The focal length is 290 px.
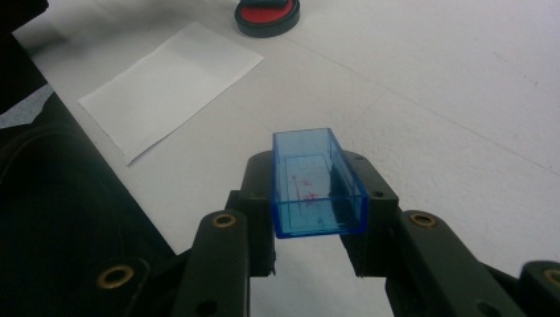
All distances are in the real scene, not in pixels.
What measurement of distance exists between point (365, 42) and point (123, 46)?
25.8 centimetres

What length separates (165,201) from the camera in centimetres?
20.5

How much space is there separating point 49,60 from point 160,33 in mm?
129

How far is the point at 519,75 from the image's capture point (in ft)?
0.73

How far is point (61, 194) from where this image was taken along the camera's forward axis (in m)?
0.24

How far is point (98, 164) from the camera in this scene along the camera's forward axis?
246mm

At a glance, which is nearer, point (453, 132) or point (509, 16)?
point (453, 132)

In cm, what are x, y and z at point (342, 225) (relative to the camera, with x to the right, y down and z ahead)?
(1.7, 1.8, 7.6)

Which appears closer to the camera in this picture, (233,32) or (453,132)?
(453,132)

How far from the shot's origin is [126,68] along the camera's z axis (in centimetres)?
29.5

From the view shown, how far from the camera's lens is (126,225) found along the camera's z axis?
0.22 m

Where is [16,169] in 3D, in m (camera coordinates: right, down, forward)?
(-0.207, 0.009, 0.224)

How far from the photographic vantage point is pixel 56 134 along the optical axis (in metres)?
0.25

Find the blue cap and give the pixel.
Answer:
[317,185]

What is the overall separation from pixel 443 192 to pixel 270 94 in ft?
0.50

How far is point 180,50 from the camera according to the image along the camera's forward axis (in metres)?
0.30

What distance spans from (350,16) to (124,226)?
0.935 feet

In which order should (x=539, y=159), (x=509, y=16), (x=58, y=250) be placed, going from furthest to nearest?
1. (x=509, y=16)
2. (x=58, y=250)
3. (x=539, y=159)
